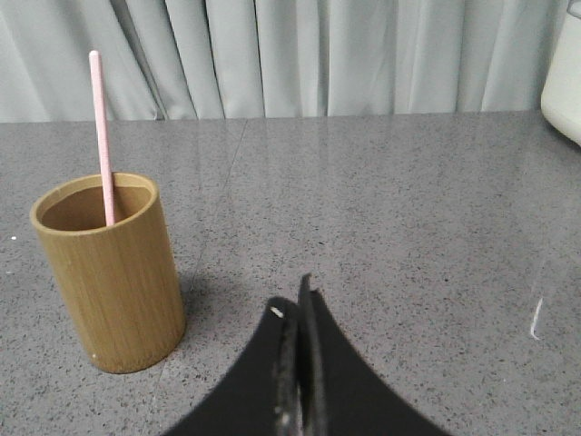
Question: camera to the spot at 112,285 distance pls
I need it in cm.
Answer: Approx. 30 cm

Question: Say whether the spot at 442,283 is located less than 20 cm from the camera that shot this.
Answer: No

Question: The spot at 95,151 or the spot at 475,284, farther from camera?
Answer: The spot at 95,151

Question: How far back from the lens is the spot at 96,153 in cm?
Answer: Approx. 68 cm

